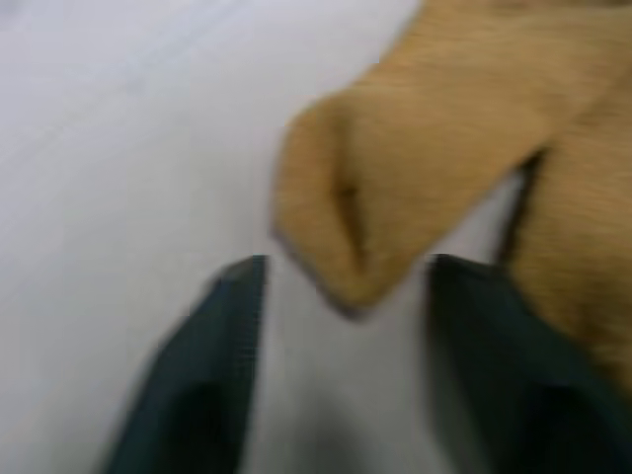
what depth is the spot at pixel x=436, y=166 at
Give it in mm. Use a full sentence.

The spot at pixel x=436, y=166 appears at a camera distance of 89 millimeters.

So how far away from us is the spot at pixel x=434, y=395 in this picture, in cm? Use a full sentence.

The estimated depth of the spot at pixel x=434, y=395 from the camera is 8.6 centimeters.

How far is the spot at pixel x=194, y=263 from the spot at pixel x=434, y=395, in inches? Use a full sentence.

The actual distance between the spot at pixel x=194, y=263 and the spot at pixel x=434, y=395 is close to 3.1 inches.

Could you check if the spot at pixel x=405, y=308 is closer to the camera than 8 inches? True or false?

true

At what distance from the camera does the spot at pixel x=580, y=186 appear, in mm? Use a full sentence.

The spot at pixel x=580, y=186 is at a depth of 87 millimeters.

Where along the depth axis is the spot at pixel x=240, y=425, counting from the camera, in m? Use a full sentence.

The distance from the camera to the spot at pixel x=240, y=425 is 0.070 meters.

